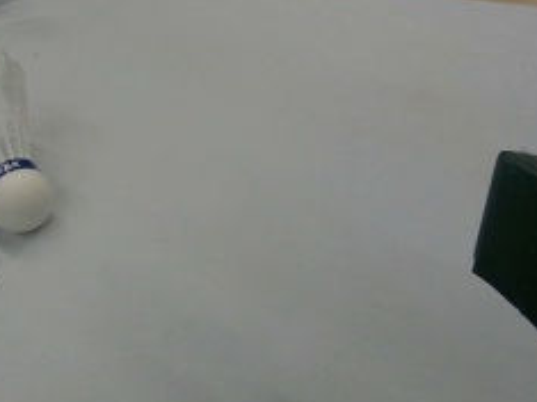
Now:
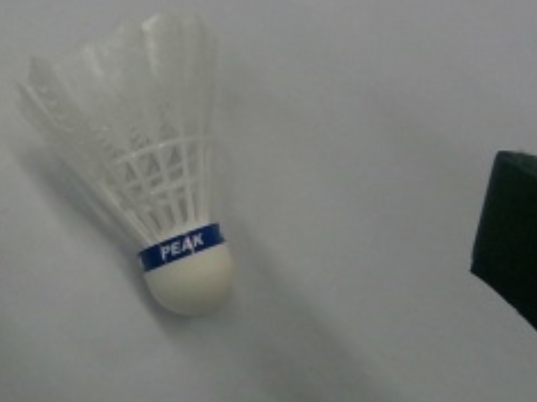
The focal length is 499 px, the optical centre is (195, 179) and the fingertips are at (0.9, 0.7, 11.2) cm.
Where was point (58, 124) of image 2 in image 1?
out of view
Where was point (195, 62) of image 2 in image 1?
[2, 70]
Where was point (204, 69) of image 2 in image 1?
[11, 76]
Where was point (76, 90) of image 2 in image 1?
out of view
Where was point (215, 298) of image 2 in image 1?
[36, 208]
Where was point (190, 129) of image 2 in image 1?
[4, 105]
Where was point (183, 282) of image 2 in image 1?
[8, 198]
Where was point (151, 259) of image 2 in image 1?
out of view
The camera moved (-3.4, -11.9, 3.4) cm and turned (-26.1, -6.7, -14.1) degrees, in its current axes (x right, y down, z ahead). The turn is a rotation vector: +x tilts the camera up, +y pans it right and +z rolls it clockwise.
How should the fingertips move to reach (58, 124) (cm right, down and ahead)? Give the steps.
Match in image 1: out of view, so can't triangulate
Depth ≈ 13.6 cm
Right of the camera = (x - centre x) × depth / focal length = (58 - 195) × 13.6 / 499 = -3.7 cm
Down from the camera = (y - centre y) × depth / focal length = (124 - 179) × 13.6 / 499 = -1.5 cm
Offset = (right, down, depth) - fingertips = (-3.7, -1.5, 13.6) - (0.9, 0.7, 11.2) = (-4.6, -2.2, 2.4) cm
Between the fingers? no
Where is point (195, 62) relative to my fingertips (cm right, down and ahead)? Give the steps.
Match in image 1: (2, 70)
Lens distortion: small
Without the rotation = (2, 70) rotated by (26.1, 6.7, 14.1) degrees = (97, -256)
Parallax in y = -256 - 62 = -318 px
Pixels from centre = -256 - 179 = -435 px
Depth = (focal length × move down - pixels from centre × move ahead) / parallax = (499 × (-11.9) - (-435) × 3.4) / (-318) = (-5938.1 - (-1479)) / (-318) = -4459.1 / (-318) = 14.0 cm
Right of the camera = (x - centre x) × depth / focal length = (195 - 195) × 14.0 / 499 = 0.0 cm
Down from the camera = (y - centre y) × depth / focal length = (62 - 179) × 14.0 / 499 = -3.3 cm
Offset = (right, down, depth) - fingertips = (0.0, -3.3, 14.0) - (0.9, 0.7, 11.2) = (-0.9, -4.0, 2.8) cm
Between the fingers? no
